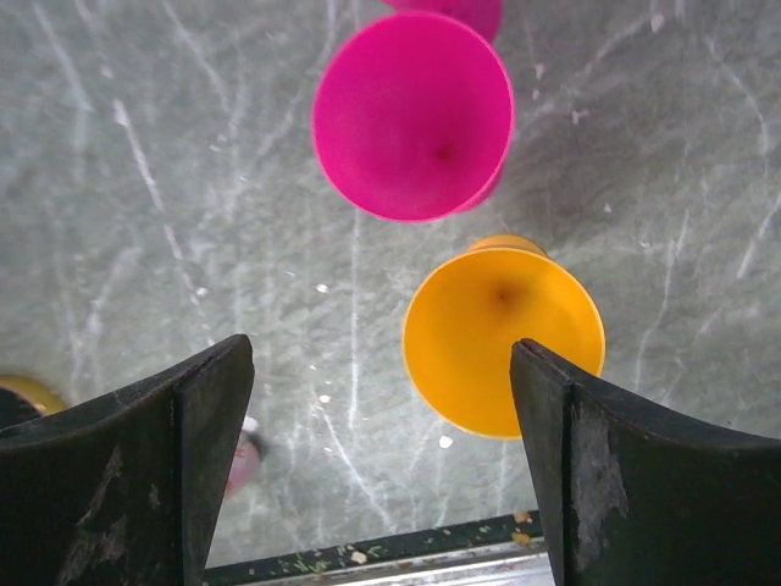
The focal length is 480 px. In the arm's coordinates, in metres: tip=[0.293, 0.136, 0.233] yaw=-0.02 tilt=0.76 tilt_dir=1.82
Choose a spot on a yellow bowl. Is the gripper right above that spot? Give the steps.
Yellow bowl: at (459, 342)
Spot straight below the gripper: (429, 305)
Offset right in the picture ≈ 0.010 m
Offset up in the picture ≈ -0.024 m
Picture right, in the arm's axes = (cos(yaw), sin(yaw)) = (cos(-0.02), sin(-0.02)) = (1.000, -0.020)
Picture up, in the arm's axes = (-sin(yaw), cos(yaw)) = (0.020, 1.000)
Move = offset right × picture right + offset up × picture up = 0.010 × (1.000, -0.020) + (-0.024) × (0.020, 1.000) = (0.010, -0.024) m
Goal = tip + move = (0.293, 0.136) + (0.010, -0.024) = (0.303, 0.112) m
Length of the move = √(0.010² + (-0.024)²) = 0.026 m
Lined up (within 0.02 m)? 0.026 ≥ 0.02, so no
